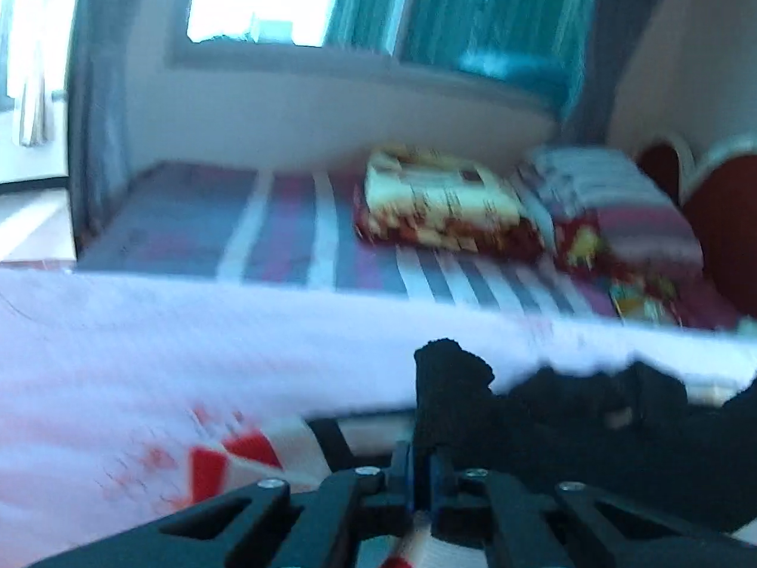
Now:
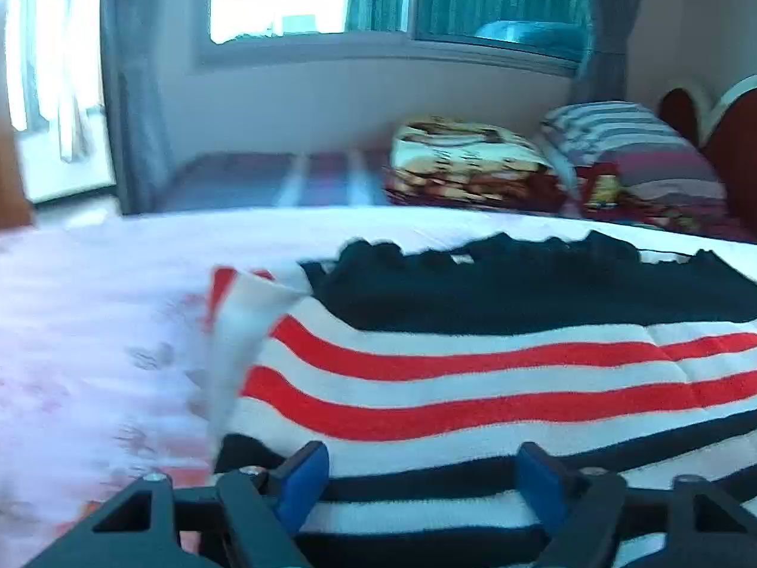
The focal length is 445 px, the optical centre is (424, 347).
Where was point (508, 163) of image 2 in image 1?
[489, 214]
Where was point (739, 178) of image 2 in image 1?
[716, 239]
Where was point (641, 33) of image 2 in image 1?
[631, 79]
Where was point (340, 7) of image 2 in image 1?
[323, 18]
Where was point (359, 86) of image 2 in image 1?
[335, 105]
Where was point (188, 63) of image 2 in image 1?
[161, 61]
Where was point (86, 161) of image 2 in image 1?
[44, 148]
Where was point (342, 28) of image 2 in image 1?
[322, 41]
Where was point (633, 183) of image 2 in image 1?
[613, 242]
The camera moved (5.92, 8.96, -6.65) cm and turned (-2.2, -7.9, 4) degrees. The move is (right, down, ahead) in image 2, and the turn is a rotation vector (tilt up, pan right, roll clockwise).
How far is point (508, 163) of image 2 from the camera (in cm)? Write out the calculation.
In image 1: (489, 214)
Lens distortion: too large to triangulate
Depth by eye ≈ 108.8 cm
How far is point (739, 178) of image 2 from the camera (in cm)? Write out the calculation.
In image 1: (716, 239)
Lens distortion: too large to triangulate
Depth by eye ≈ 120.6 cm
